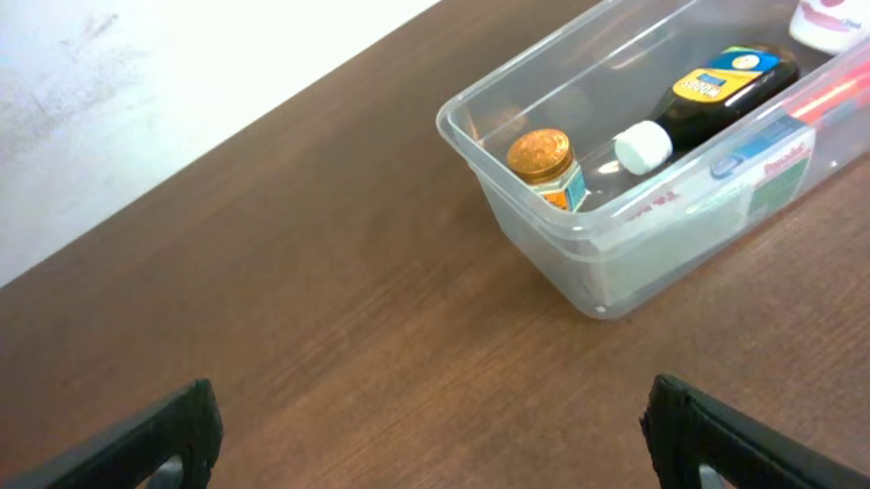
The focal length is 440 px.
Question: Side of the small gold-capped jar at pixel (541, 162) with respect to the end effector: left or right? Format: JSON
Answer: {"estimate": "right"}

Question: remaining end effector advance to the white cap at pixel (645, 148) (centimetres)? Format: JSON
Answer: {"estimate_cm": 20.3}

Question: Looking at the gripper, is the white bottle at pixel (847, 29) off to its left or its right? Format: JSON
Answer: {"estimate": "right"}

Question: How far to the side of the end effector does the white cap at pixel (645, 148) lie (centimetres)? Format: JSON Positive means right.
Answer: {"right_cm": 13.0}

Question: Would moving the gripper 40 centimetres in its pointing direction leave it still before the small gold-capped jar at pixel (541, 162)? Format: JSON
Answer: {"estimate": false}

